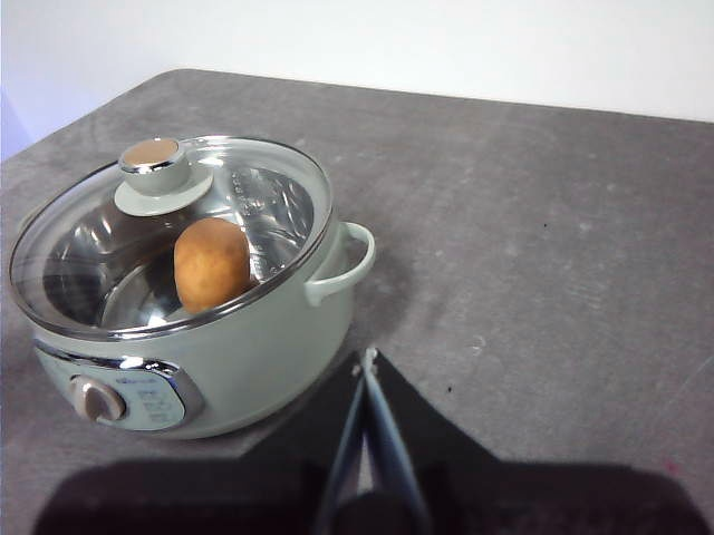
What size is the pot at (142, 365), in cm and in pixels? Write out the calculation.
True span ≈ 23.5 cm
Edges: (52, 381), (331, 191)
Span in pixels = √((331 − 52)² + (381 − 191)²) = 338 px
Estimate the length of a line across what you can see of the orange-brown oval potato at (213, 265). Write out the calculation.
True span ≈ 5.8 cm
Edges: (174, 265), (249, 265)
Span in pixels = 249 − 174 = 75 px
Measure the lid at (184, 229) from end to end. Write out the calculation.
True span ≈ 23.6 cm
Edges: (10, 273), (330, 193)
Span in pixels = √((330 − 10)² + (273 − 193)²) = 330 px
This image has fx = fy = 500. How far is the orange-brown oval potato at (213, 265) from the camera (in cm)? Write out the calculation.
Distance from the camera = focal length × true span ÷ span in pixels = 500 × 5.8 ÷ 75 = 38.7 cm
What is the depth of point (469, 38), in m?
0.746
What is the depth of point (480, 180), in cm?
62.5
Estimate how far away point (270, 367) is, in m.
0.352
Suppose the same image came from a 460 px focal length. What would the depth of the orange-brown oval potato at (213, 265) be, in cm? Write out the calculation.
Distance from the camera = focal length × true span ÷ span in pixels = 460 × 5.8 ÷ 75 = 35.6 cm
